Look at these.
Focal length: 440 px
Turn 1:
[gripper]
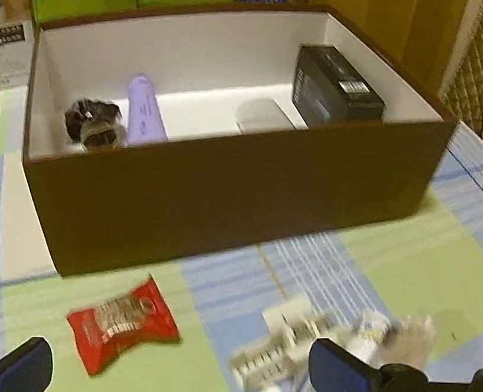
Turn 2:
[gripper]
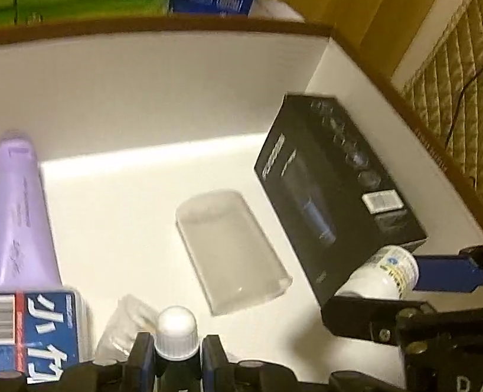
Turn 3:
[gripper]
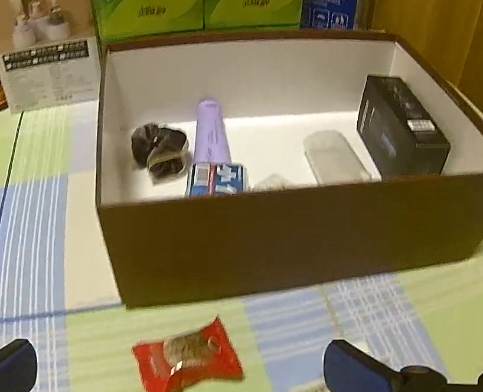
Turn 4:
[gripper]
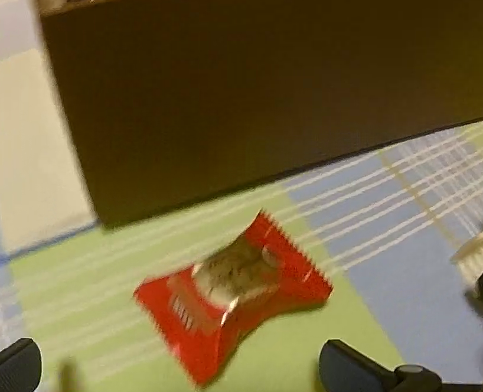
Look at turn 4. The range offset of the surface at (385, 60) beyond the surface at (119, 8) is 3 inches.
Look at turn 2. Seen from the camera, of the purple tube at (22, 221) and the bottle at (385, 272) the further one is the purple tube.
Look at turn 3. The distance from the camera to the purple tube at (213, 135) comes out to 18 inches.
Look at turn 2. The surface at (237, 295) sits 11 inches from the camera.
